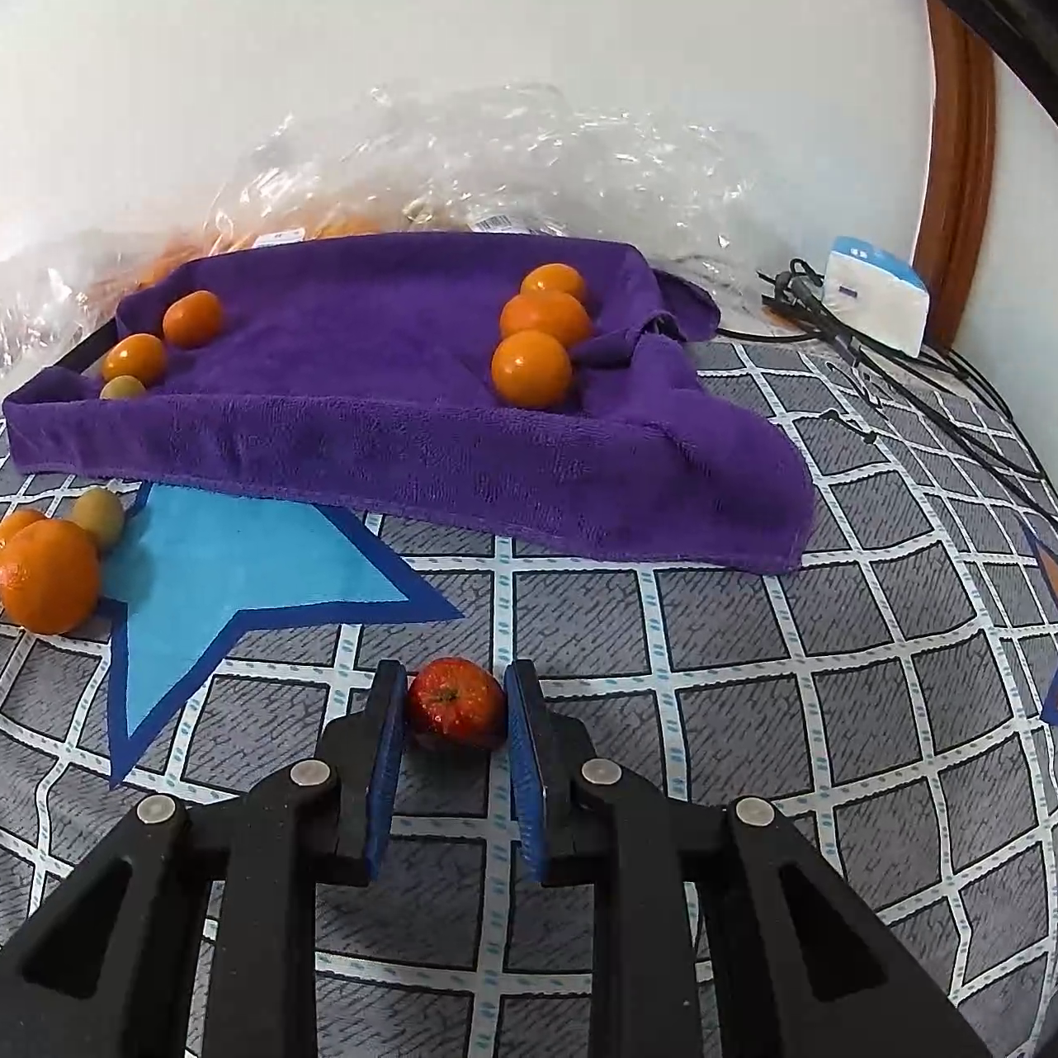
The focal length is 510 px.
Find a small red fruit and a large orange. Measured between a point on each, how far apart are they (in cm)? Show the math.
Small red fruit: pixel (456, 701), depth ~ 10.6 cm
Large orange: pixel (49, 575), depth ~ 12.4 cm
Offset across the image ~ 13.2 cm
Depth offset = 12.4 - 10.6 = 1.8 cm
Distance = sqrt(offset across the image**2 + depth offset**2) = sqrt(13.2**2 + 1.8**2) = 13.3 cm
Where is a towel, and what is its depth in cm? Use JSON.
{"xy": [612, 474], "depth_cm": 13.5}
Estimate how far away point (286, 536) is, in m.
0.16
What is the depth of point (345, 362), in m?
0.23
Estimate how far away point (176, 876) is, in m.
0.05
